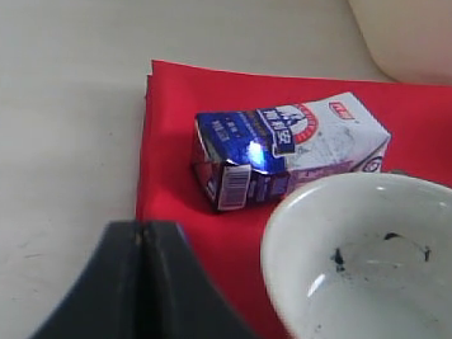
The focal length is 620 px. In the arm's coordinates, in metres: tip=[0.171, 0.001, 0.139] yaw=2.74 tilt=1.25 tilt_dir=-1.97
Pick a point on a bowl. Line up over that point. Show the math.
Bowl: pixel (410, 295)
Going straight down, the gripper lands: below the picture
Error right in the picture ~ 0.132 m
Error up in the picture ~ 0.108 m
Picture right, in the arm's axes = (cos(yaw), sin(yaw)) = (cos(2.74), sin(2.74)) = (-0.920, 0.391)
Picture up, in the arm's axes = (-sin(yaw), cos(yaw)) = (-0.391, -0.920)
Move = error right * picture right + error up * picture up = 0.132 * (-0.920, 0.391) + 0.108 * (-0.391, -0.920) = (-0.164, -0.048) m
Goal = tip + move = (0.171, 0.001) + (-0.164, -0.048) = (0.007, -0.047) m
Distance to move = sqrt((-0.164)**2 + (-0.048)**2) = 0.171 m
Already lined up (within 0.02 m)? 0.171 >= 0.02, so no
